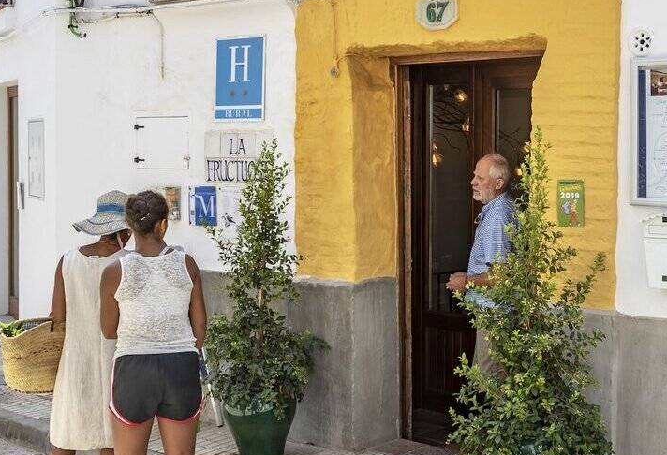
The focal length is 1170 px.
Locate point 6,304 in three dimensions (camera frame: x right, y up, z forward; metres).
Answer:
(-3.52, -0.83, 12.63)

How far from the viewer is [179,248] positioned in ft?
18.8

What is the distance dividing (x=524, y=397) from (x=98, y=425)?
7.46ft

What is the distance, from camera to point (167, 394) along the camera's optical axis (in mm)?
5502

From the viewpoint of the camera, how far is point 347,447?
7514mm

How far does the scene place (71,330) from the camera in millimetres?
6151

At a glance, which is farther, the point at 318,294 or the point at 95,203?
the point at 95,203

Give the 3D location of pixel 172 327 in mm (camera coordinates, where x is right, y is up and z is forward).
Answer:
(-763, -474, 5565)

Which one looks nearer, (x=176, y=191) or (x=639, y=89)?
(x=639, y=89)

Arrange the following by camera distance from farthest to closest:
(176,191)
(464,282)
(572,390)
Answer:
1. (176,191)
2. (464,282)
3. (572,390)

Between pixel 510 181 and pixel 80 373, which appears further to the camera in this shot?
pixel 510 181

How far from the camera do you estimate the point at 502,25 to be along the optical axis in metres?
6.60

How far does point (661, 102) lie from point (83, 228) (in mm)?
3036

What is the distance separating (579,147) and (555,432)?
1.56 m

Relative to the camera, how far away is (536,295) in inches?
226

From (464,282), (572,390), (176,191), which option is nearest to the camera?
(572,390)

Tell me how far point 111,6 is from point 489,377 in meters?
4.76

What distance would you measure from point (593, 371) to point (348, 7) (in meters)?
2.76

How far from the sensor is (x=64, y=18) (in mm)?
9452

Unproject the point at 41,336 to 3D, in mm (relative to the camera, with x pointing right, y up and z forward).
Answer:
(-1522, -569, 6117)

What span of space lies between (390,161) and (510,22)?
1.46m

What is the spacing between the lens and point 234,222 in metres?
8.10

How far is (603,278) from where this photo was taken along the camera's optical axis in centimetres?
616
